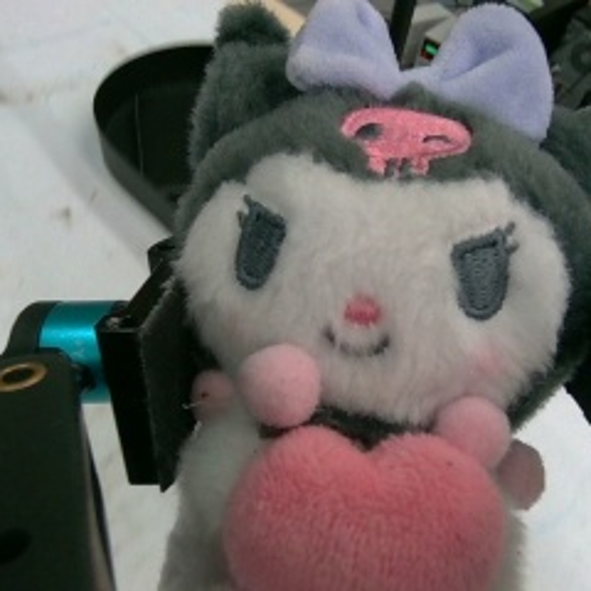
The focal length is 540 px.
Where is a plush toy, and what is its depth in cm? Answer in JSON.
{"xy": [392, 203], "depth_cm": 7.7}
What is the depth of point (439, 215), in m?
0.077
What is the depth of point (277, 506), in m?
0.060
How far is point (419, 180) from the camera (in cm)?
7.9
